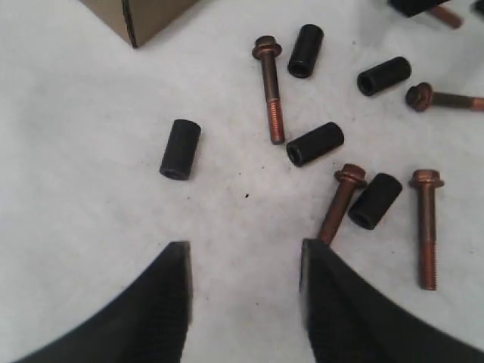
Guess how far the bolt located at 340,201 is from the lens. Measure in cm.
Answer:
around 22.1 cm
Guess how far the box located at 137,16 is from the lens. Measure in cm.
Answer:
around 22.2 cm
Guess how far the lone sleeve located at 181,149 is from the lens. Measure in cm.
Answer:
around 21.1 cm
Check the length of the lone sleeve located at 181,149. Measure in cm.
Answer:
around 3.5 cm
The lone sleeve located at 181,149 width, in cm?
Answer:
around 1.7 cm
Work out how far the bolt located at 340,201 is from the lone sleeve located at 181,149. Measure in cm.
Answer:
around 9.8 cm
